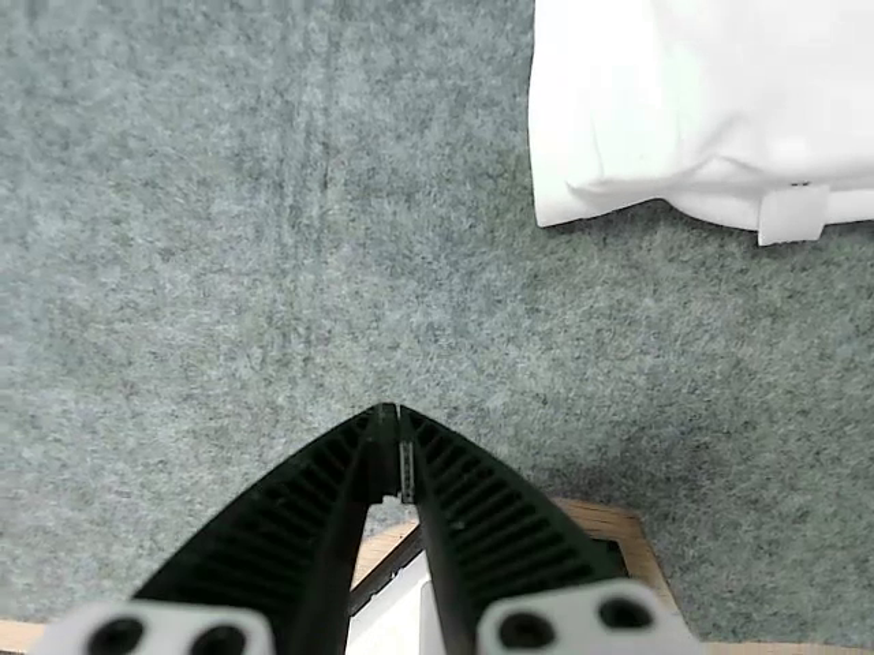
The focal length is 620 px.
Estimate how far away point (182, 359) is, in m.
0.190
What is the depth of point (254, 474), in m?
0.207
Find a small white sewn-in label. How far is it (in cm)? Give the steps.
Pixel: (794, 210)
Endpoints: (759, 214), (825, 214)
Apparent span = 825 − 759 = 66 px
Physical span ≈ 1.8 cm
Distance = focal length × physical span / apparent span = 620 × 1.8 / 66 = 16.9 cm
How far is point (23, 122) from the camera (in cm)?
16.3
